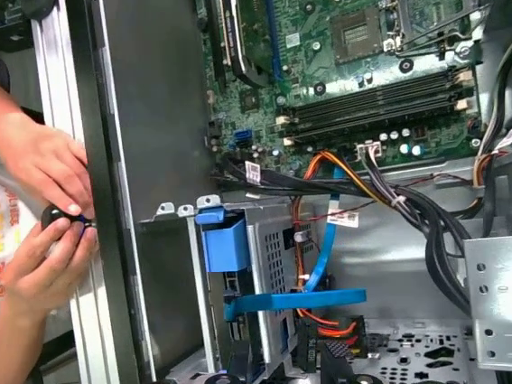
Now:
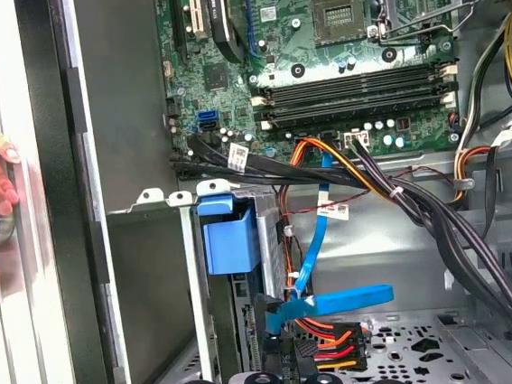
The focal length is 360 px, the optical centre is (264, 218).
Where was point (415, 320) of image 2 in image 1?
[443, 328]
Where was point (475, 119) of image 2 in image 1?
[498, 123]
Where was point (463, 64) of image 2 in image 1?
[488, 66]
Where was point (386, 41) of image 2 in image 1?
[402, 52]
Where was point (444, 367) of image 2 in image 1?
[447, 374]
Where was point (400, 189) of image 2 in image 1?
[402, 197]
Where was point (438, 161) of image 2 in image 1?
[461, 167]
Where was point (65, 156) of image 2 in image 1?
[105, 180]
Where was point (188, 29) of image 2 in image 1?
[224, 62]
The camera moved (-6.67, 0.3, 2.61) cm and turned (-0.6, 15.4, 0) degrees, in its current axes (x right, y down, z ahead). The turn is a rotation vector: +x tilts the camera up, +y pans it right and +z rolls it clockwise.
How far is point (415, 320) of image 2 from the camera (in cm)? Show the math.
Same point in image 1: (443, 328)
Lens distortion: small
With the camera's turn undone = (443, 328) rotated by (0.6, -15.4, 0) degrees = (334, 314)
Disparity in x = 334 - 415 = -81 px
Pixels from centre = 334 - 264 = 70 px
Depth = (focal length × move right - pixels from centre × move ahead) / disparity = (360 × (-6.67) - 70 × 2.61) / (-81) = (-2401.2 - 182.7) / (-81) = -2583.9 / (-81) = 31.9 cm
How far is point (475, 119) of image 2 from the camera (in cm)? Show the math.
Same point in image 1: (498, 123)
Lens distortion: small
With the camera's turn undone = (498, 123) rotated by (0.6, -15.4, 0) degrees = (379, 131)
Disparity in x = 379 - 475 = -96 px
Pixels from centre = 379 - 264 = 115 px
Depth = (focal length × move right - pixels from centre × move ahead) / disparity = (360 × (-6.67) - 115 × 2.61) / (-96) = (-2401.2 - 300.15) / (-96) = -2701.35 / (-96) = 28.1 cm
